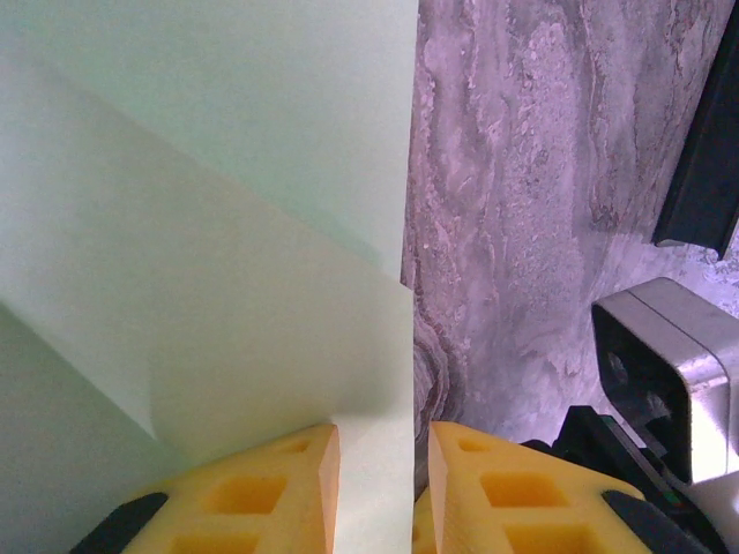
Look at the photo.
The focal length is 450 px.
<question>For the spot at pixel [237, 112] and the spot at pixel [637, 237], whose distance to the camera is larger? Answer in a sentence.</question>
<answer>Of the spot at pixel [237, 112] and the spot at pixel [637, 237], the one farther from the camera is the spot at pixel [637, 237].</answer>
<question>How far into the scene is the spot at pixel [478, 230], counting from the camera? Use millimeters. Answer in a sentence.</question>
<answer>The range from the camera to the spot at pixel [478, 230] is 131 mm.</answer>
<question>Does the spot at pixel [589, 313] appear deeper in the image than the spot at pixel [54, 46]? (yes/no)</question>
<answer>Yes.</answer>
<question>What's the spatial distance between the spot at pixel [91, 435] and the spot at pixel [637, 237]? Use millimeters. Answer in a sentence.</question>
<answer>The spot at pixel [91, 435] and the spot at pixel [637, 237] are 324 mm apart.</answer>
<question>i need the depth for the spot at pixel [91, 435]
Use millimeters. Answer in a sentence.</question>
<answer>The spot at pixel [91, 435] has a depth from the camera of 60 mm.</answer>
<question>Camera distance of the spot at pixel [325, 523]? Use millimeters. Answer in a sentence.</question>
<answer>The camera is separated from the spot at pixel [325, 523] by 75 mm.</answer>
